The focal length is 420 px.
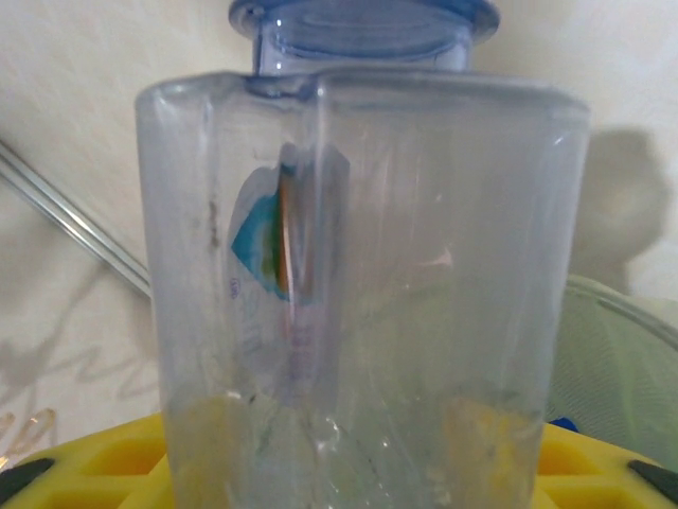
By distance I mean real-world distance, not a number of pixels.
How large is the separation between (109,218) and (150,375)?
0.292m

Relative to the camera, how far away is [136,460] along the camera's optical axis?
72mm

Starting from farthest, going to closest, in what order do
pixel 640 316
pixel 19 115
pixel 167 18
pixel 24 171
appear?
pixel 24 171 → pixel 19 115 → pixel 167 18 → pixel 640 316

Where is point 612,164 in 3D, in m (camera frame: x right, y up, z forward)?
(0.174, 0.059, 0.262)

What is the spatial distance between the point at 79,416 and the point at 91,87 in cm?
50.7

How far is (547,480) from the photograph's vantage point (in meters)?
0.059

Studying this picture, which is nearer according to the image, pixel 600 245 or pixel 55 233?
pixel 600 245

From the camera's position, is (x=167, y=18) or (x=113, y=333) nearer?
(x=167, y=18)

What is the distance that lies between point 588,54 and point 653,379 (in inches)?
6.75

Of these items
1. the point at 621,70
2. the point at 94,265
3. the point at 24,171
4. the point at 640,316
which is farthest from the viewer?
the point at 94,265

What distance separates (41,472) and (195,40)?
320 mm

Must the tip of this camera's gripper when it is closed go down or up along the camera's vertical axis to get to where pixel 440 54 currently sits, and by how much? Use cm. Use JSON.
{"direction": "up", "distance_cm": 12.3}

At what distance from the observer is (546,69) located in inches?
9.23

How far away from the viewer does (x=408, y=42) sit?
176mm

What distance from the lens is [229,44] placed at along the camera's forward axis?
0.298 m

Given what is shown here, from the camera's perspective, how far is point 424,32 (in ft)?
0.568

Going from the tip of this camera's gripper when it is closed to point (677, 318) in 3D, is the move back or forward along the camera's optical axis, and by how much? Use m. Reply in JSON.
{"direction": "forward", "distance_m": 0.094}

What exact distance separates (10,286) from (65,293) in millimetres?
70

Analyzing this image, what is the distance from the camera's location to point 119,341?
2.293 feet

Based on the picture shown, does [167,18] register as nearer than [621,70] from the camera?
No

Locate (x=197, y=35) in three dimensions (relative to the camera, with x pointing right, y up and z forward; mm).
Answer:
(-104, 163, 303)

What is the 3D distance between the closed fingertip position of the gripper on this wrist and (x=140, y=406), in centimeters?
74.4

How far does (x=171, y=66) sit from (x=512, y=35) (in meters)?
0.258

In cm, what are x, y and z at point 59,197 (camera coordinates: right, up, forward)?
(-42.3, 9.1, 62.6)

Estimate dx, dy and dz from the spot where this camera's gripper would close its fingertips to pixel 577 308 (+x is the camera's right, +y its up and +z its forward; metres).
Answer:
(0.134, 0.008, 0.141)

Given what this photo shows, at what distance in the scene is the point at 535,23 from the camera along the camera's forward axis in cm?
22.0

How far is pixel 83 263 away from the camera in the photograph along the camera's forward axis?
66.7 cm
